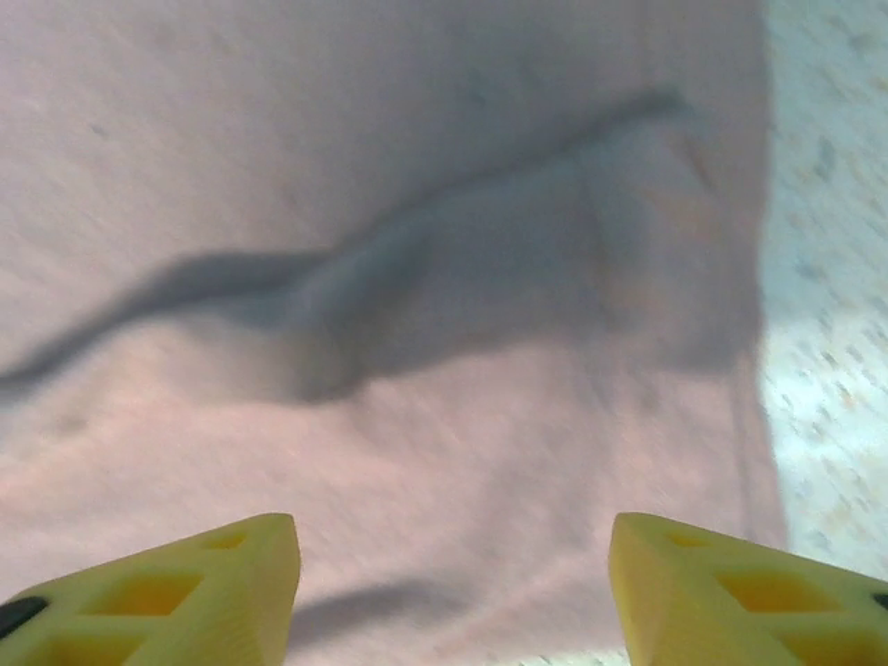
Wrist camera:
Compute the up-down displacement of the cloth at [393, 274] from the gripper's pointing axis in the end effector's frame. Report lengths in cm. up by 3.1
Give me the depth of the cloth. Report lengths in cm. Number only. 12.4
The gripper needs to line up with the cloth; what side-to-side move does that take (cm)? left by 1.4
